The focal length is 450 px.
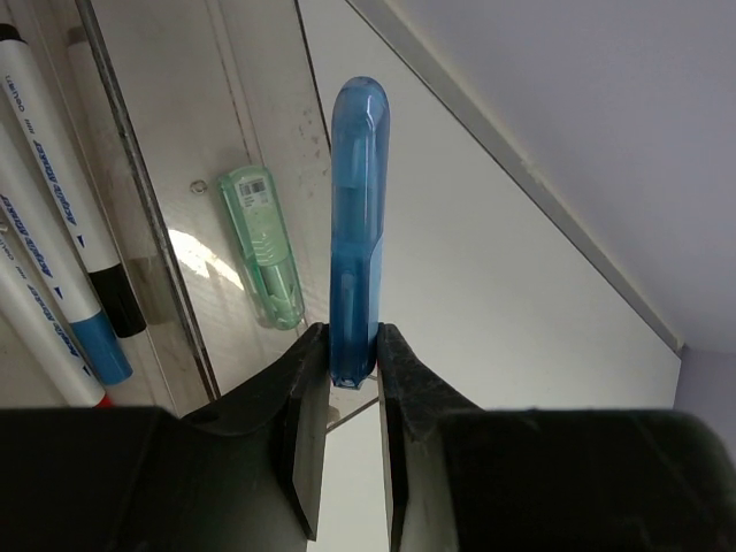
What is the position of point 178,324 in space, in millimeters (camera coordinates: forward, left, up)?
(203, 87, -19)

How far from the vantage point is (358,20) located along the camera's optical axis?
0.866ft

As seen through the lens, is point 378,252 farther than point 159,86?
No

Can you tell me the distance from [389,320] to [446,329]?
58 millimetres

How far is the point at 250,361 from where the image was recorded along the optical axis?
228mm

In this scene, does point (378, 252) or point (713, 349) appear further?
point (713, 349)

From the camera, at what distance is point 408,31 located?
292 mm

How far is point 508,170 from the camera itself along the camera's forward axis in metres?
0.370

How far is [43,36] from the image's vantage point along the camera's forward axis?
0.168 metres

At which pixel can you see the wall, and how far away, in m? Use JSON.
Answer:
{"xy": [587, 138], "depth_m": 0.353}

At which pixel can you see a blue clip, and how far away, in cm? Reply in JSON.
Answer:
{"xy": [358, 220], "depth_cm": 11.0}

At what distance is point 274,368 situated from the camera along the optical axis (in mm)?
100

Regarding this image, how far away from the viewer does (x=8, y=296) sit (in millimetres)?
161

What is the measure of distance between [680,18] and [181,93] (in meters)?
0.264

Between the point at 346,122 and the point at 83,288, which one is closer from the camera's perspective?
the point at 346,122

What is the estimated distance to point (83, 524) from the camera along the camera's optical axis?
0.029m

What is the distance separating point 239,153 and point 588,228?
1.280 ft

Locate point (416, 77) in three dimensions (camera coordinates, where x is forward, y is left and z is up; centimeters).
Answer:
(29.7, -3.0, 13.6)

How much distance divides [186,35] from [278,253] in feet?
0.351

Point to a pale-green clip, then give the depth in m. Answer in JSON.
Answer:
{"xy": [266, 244], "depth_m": 0.222}
